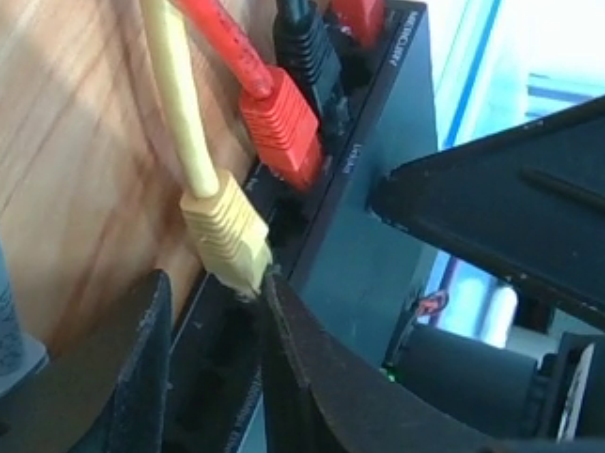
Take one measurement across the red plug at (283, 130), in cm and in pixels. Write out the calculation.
Physical span: about 1.5 cm
Edges: (256, 148), (313, 112)
Span in pixels = sqrt((313 - 256)^2 + (148 - 112)^2) = 67 px
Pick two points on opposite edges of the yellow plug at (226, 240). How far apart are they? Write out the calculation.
Physical span: about 1.4 cm
Edges: (202, 256), (260, 218)
Span in pixels = sqrt((260 - 202)^2 + (256 - 218)^2) = 69 px
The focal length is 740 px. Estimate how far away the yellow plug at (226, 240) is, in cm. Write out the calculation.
Depth = focal length * physical span / span in pixels = 740 * 1.4 / 69 = 15.0 cm
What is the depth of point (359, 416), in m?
0.08
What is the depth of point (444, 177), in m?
0.17
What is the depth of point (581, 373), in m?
0.27
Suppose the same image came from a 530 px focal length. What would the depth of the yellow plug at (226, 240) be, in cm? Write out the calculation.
Depth = focal length * physical span / span in pixels = 530 * 1.4 / 69 = 10.8 cm
